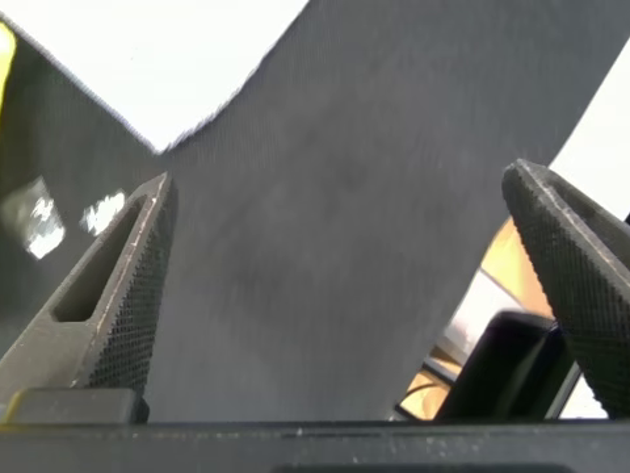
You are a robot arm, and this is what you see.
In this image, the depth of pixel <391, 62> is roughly 0.253m.
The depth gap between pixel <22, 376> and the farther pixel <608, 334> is 0.022m.
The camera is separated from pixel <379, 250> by 0.244m.
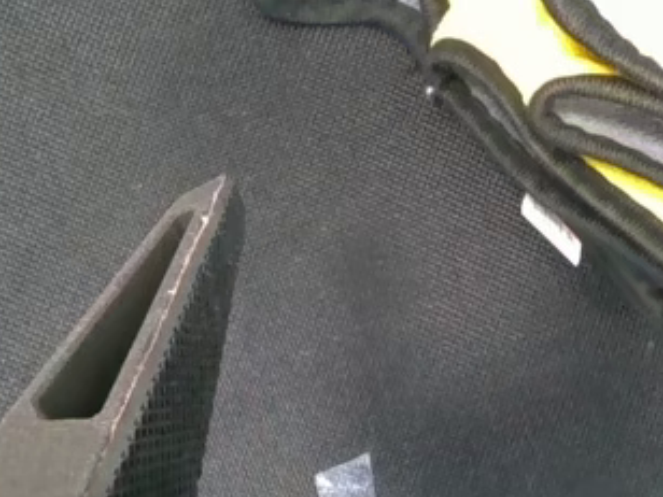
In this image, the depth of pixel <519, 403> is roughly 0.202m.
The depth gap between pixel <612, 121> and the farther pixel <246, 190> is 0.048m.
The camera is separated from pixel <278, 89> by 0.207m.
